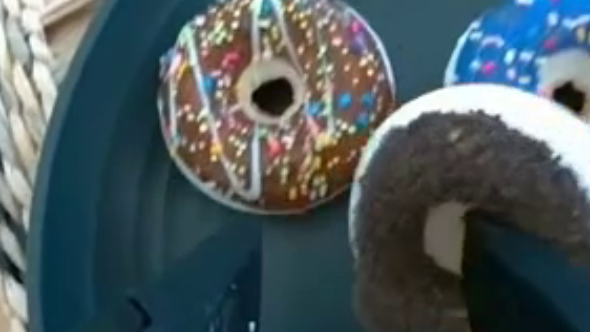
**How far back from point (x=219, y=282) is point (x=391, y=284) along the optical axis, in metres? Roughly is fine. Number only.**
0.03

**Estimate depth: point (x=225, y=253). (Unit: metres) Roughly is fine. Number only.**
0.09

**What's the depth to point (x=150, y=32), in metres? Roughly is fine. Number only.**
0.14

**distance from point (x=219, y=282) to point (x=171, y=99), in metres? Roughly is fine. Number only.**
0.06

